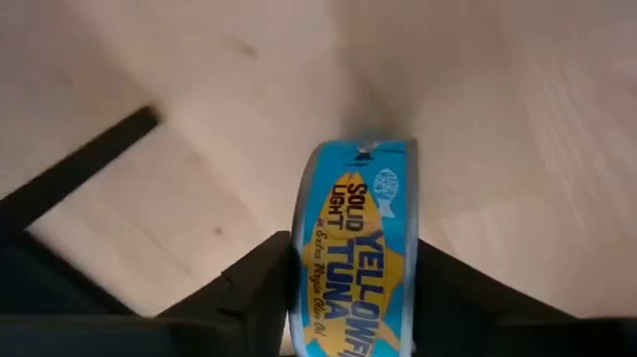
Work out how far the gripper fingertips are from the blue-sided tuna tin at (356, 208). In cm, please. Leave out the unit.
3.0
